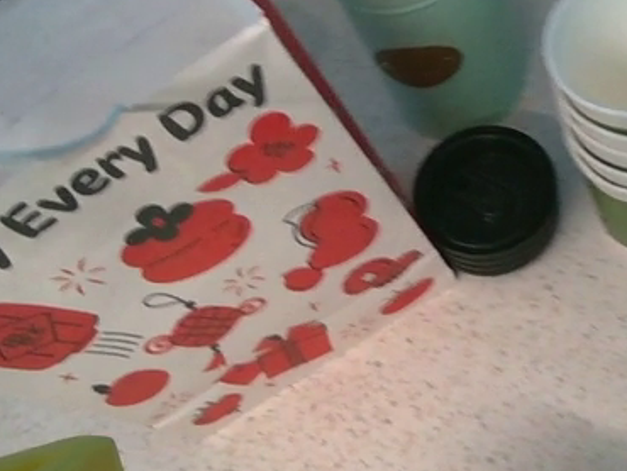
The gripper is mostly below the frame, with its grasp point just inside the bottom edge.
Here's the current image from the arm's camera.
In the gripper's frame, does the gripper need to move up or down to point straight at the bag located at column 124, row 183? down
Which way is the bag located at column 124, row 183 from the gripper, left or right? left
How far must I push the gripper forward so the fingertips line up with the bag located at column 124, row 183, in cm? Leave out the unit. 17
